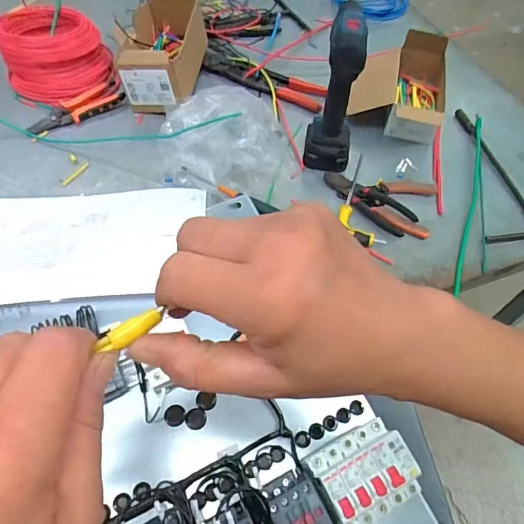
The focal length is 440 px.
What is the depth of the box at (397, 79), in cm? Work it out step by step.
Edges: (411, 29), (411, 142)
Real size ≈ 20.5 cm
Size in pixels = 142 - 29 = 113 px
Distance from the camera = focal length * real size / size in pixels = 440 * 20.5 / 113 = 79.8 cm
